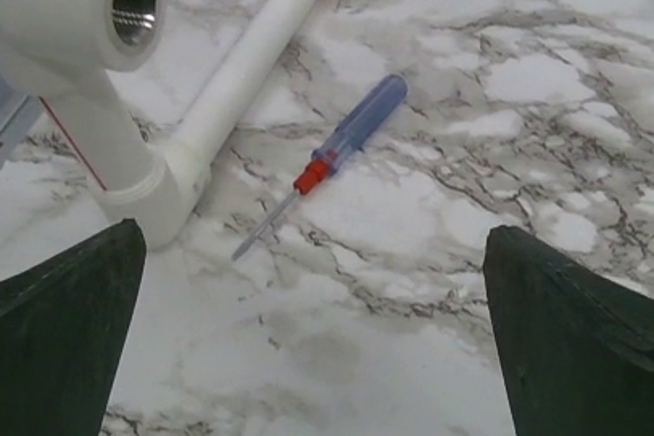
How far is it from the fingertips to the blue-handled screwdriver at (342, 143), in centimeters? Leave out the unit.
17.1
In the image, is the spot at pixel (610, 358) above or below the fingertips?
below
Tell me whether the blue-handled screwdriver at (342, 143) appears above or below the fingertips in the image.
above
